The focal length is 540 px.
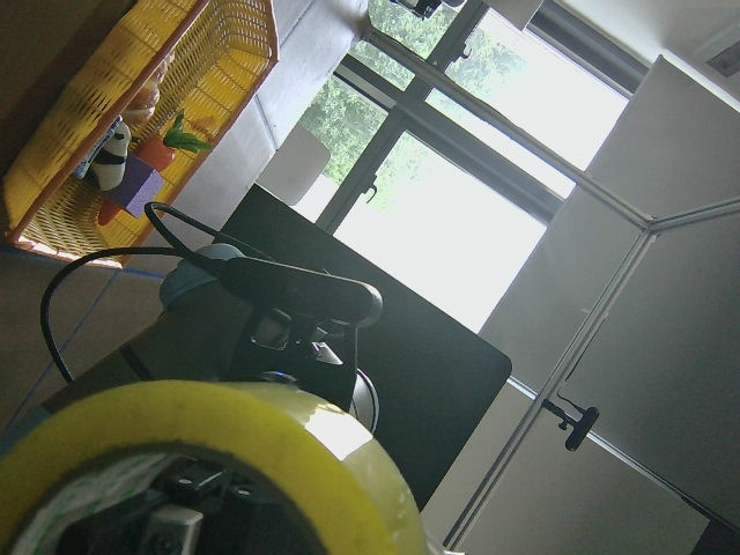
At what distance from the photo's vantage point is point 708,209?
1.205 meters

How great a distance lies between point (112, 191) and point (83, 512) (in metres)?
0.596

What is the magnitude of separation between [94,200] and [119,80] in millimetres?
235

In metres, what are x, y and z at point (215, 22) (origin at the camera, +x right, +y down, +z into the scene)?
(-0.208, -0.347, 0.721)

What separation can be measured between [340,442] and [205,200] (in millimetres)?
1077

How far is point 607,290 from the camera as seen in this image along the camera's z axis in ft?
4.793

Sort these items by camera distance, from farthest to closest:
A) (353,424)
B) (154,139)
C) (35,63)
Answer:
(154,139) → (35,63) → (353,424)

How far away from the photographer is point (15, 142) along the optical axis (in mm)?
528

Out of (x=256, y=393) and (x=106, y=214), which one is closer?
(x=256, y=393)

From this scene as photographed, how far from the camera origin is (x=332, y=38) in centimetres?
123.5

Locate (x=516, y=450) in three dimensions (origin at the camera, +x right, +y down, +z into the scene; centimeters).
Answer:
(37.5, 43.7, 138.5)

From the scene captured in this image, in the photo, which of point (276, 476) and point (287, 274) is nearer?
point (276, 476)

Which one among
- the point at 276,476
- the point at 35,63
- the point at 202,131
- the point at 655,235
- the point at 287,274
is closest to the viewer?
the point at 276,476

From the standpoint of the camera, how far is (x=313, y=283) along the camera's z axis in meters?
0.308

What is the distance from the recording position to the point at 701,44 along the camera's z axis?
2.397 meters

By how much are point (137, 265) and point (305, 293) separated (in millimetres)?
797

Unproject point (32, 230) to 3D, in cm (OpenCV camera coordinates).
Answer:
(-34.7, -5.2, 55.2)

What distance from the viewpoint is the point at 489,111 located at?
54.41 inches

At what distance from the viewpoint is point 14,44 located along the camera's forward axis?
0.453m

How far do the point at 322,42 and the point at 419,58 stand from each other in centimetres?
30.5

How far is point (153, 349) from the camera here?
0.366 m

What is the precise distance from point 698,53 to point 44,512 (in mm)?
3023

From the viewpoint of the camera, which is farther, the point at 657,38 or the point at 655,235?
the point at 657,38
